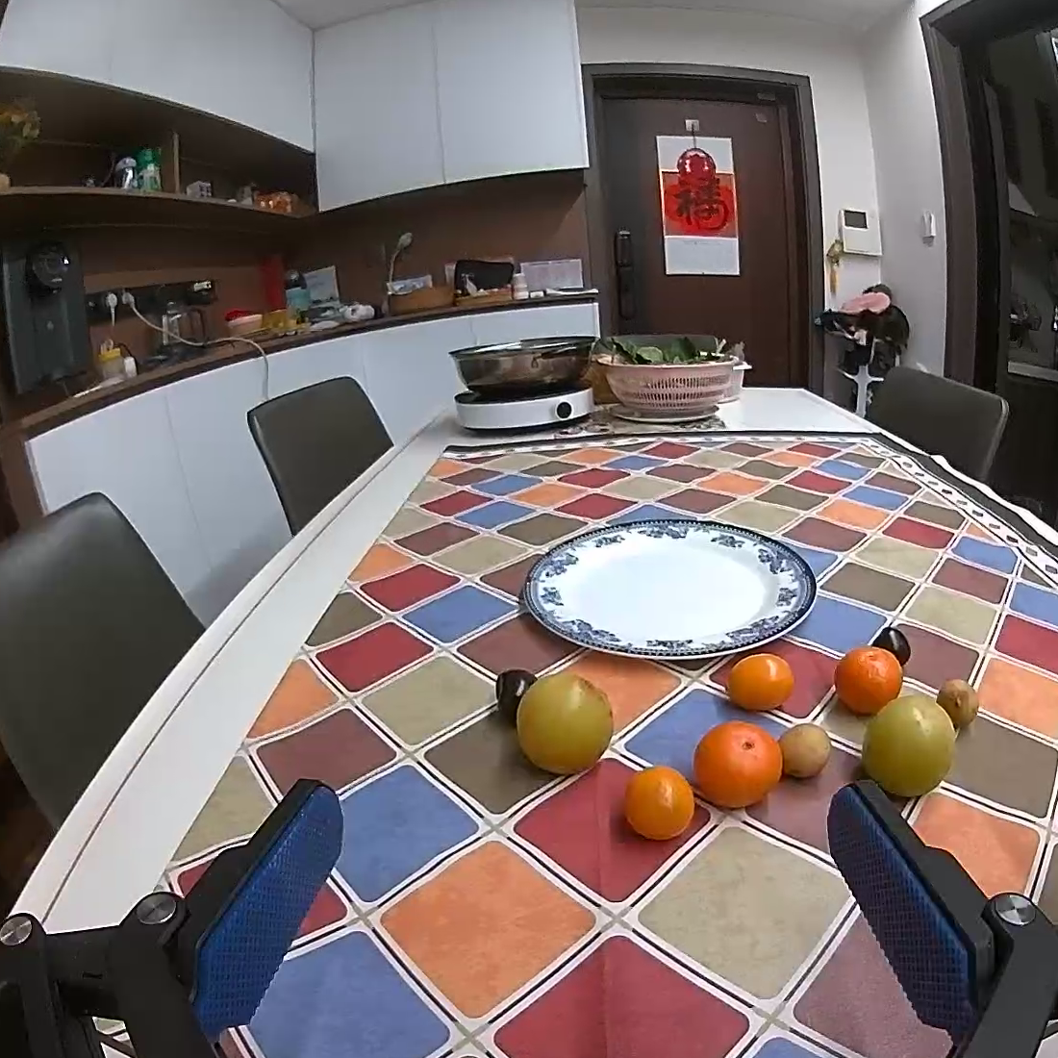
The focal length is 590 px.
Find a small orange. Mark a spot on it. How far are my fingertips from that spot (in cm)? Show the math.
Where the fingertips would meet: at (584, 771), depth ≈ 13.1 cm
Small orange: at (738, 760), depth ≈ 25.1 cm
Forward = object depth - fingertip depth = 25.1 - 13.1 = 12.0 cm
Right of the fingertips ≈ 6.8 cm
Down from the fingertips ≈ 2.8 cm
Straight-line distance = sqrt(forward^2 + right^2 + down^2) = sqrt(12.0^2 + 6.8^2 + 2.8^2) = 14.1 cm
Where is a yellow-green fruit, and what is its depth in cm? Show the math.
Location: (562, 717)
Edges: (535, 765), (590, 683)
Size in the image = sqrt((590 - 535)^2 + (765 - 683)^2) = 99 px
Physical size ≈ 4.8 cm
Depth = focal length * physical size / size in the image = 590 * 4.8 / 99 = 28.6 cm
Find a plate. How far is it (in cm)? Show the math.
Location: (647, 586)
Edges: (523, 588), (816, 588)
Size in the image = 816 - 523 = 293 px
Physical size ≈ 21.9 cm
Depth = focal length * physical size / size in the image = 590 * 21.9 / 293 = 44.1 cm
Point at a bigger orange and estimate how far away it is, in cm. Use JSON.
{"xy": [867, 682], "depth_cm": 29.6}
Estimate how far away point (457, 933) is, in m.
0.215
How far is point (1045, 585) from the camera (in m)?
0.425
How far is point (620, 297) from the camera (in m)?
2.294
